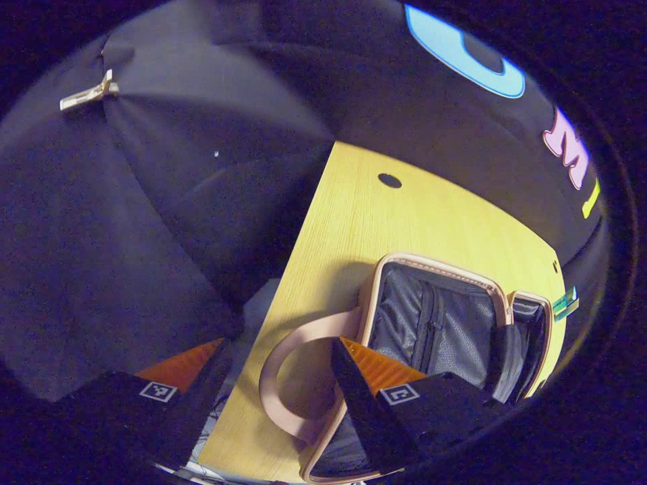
Q1. Which one is less deep in the scene, the pale pink suitcase seen at [433, 266] or the wooden table seen at [366, 215]? Use a full sentence.
A1. Of the pale pink suitcase seen at [433, 266] and the wooden table seen at [366, 215], the shallower in depth is the pale pink suitcase.

Q2. Depth reading at pixel [214, 239]? Use a full sentence.
A2. Along the camera's viewing axis, pixel [214, 239] is 42.4 cm out.

Q3. What's the distance to pixel [451, 275] from the camera position? Use a full sentence.
A3. The range from the camera to pixel [451, 275] is 22.3 cm.

Q4. Guess how far pixel [160, 116] is from the lens. Use a full sentence.
A4. In camera coordinates, pixel [160, 116] has a depth of 21.5 cm.

